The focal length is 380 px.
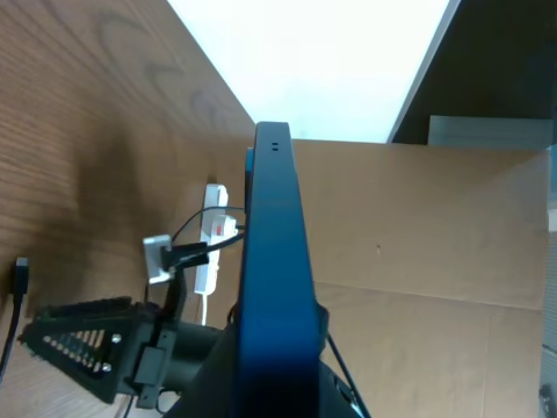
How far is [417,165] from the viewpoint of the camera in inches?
40.71

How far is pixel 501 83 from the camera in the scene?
3.592 feet

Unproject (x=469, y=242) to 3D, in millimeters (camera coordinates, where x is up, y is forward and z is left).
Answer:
(-86, 991, -495)

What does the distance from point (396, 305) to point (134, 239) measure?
77.1 centimetres

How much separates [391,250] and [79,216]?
0.841 m

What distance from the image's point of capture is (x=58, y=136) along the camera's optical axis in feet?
1.081

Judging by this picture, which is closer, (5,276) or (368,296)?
(5,276)

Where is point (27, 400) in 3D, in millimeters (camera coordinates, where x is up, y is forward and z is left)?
(-169, 323, 222)

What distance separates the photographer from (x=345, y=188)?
107.4cm

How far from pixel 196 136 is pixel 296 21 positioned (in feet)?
0.803

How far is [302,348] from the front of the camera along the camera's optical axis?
0.208 feet

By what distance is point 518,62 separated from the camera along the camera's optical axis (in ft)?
3.404

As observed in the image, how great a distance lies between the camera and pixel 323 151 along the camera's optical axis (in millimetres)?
1099

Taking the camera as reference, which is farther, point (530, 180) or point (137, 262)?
point (530, 180)

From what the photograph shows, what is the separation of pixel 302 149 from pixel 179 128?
59.1cm

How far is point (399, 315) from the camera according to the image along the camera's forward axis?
101.4 centimetres

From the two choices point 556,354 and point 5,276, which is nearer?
point 5,276
